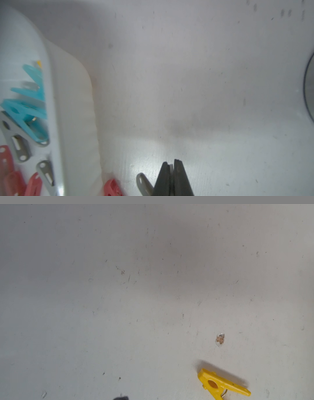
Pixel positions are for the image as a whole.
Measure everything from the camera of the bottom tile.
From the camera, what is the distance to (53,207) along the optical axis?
0.208 metres

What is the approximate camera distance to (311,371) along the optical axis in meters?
0.194

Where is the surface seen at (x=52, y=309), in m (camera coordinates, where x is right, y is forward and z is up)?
(-0.092, 0.209, -0.005)

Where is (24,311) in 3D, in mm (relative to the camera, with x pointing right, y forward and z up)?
(-115, 210, -6)

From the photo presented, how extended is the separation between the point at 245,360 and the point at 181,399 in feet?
0.243

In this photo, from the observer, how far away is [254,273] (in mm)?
197

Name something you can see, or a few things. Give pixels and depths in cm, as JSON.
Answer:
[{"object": "yellow clothespin", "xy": [222, 388], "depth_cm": 19.5}]

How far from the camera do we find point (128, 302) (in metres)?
0.205

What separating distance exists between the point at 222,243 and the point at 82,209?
0.475ft

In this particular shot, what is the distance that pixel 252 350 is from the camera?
0.198 m

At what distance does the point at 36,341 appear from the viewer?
0.689 ft

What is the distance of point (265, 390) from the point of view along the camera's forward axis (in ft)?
0.649

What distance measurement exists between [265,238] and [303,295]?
7.6cm

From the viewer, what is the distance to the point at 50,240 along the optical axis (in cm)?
20.8

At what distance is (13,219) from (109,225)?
0.083 m
